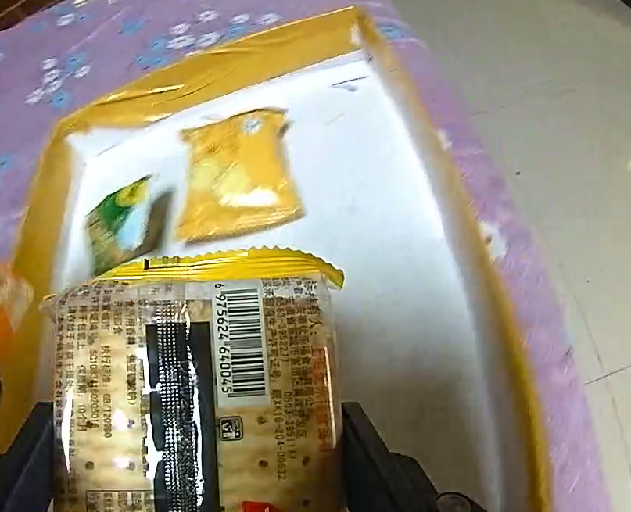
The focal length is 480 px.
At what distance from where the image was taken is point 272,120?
0.871ft

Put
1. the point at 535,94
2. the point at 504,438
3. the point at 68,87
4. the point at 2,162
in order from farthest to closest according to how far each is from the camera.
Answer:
the point at 535,94
the point at 68,87
the point at 2,162
the point at 504,438

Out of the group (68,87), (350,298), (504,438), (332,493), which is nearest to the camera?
(332,493)

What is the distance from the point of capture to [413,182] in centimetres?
24.4

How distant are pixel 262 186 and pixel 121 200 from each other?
0.079 metres

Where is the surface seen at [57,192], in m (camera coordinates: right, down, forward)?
(-0.170, -0.045, 0.287)

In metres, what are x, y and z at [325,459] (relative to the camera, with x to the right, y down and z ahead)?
(0.004, 0.044, 0.100)

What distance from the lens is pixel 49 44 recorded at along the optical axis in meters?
0.488

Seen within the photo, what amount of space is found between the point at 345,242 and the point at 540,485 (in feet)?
0.474

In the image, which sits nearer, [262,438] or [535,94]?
[262,438]

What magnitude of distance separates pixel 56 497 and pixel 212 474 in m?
0.036

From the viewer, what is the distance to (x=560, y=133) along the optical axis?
1.248 meters

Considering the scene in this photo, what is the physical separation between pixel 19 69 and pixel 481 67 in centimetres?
137.8

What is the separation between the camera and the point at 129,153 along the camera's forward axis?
318mm

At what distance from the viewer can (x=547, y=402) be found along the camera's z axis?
7.14 inches

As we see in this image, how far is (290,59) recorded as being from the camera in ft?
0.999

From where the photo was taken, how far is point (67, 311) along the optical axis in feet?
0.335

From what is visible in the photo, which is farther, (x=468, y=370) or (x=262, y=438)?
(x=468, y=370)

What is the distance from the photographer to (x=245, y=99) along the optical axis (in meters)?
0.315

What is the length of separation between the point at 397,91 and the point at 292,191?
0.085 metres

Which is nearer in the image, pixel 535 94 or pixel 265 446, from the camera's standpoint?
pixel 265 446

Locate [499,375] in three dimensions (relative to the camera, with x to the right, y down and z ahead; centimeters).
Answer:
(7.3, 4.4, 17.2)

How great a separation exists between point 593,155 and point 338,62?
46.89 inches
